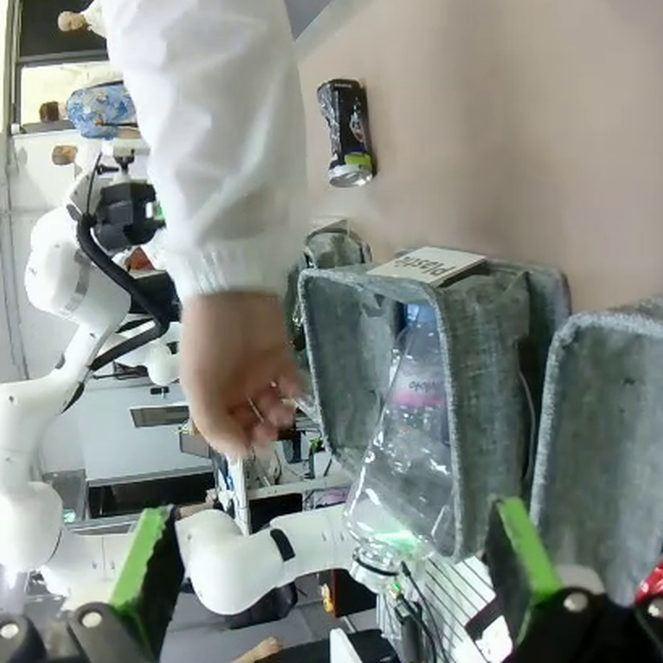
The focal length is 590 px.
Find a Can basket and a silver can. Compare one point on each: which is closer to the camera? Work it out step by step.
Can basket: at (613, 435), depth ≈ 32.0 cm
Silver can: at (346, 130), depth ≈ 67.0 cm
Comparison: 32.0 < 67.0
Closer to the camera: Can basket
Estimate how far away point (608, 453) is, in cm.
32.2
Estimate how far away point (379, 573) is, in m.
0.984
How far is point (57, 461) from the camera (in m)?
5.195
